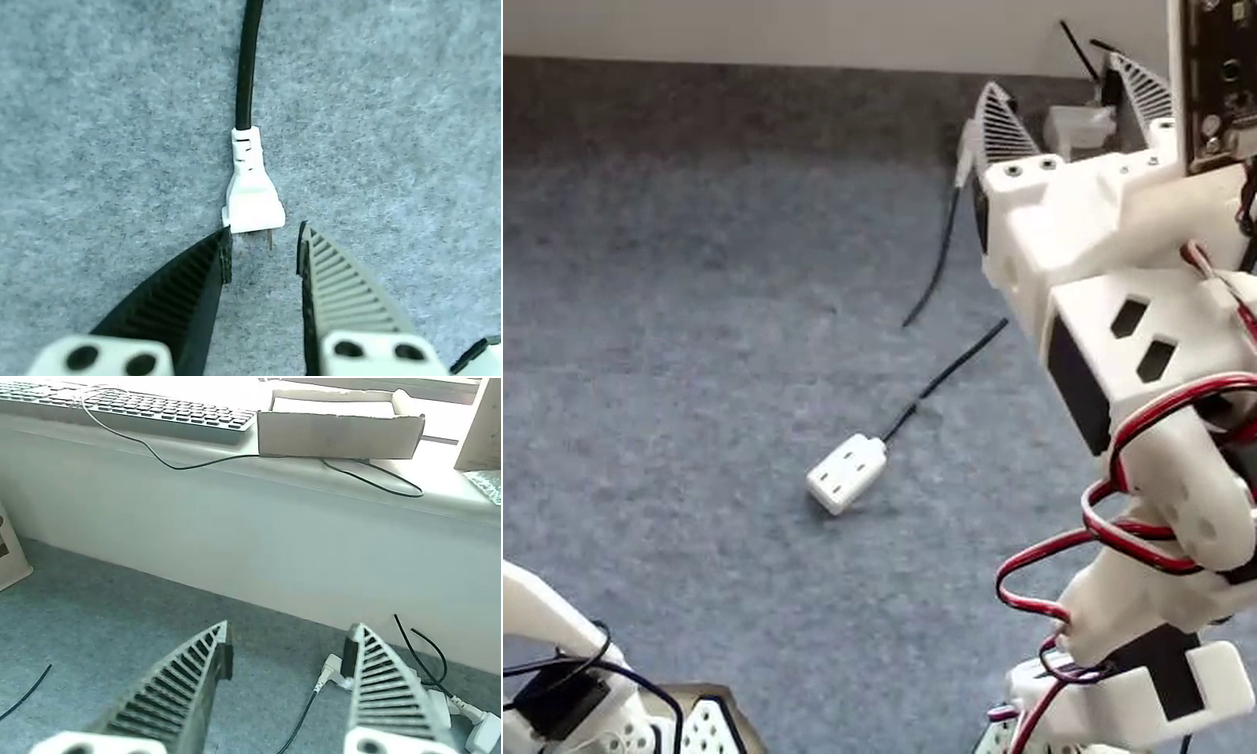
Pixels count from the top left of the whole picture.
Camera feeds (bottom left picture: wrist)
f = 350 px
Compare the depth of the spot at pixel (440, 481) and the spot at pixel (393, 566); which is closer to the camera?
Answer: the spot at pixel (440, 481)
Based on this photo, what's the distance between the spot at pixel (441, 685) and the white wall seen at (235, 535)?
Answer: about 35.9 cm
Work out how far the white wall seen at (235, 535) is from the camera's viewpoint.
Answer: about 53.0 cm
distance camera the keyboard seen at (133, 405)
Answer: about 47.6 cm
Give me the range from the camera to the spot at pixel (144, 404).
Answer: about 47.9 cm
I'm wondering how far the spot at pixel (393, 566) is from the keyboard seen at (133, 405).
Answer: about 40.8 cm
